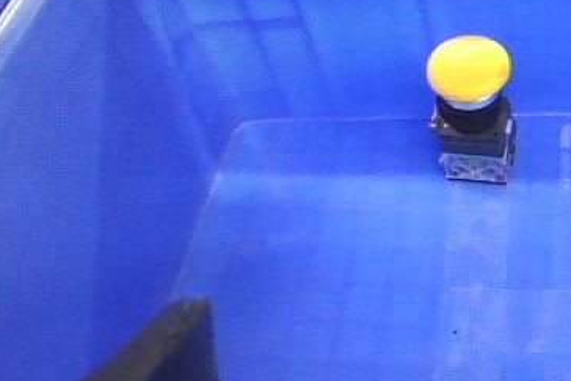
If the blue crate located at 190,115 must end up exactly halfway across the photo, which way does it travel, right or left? right
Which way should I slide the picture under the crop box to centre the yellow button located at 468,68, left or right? left
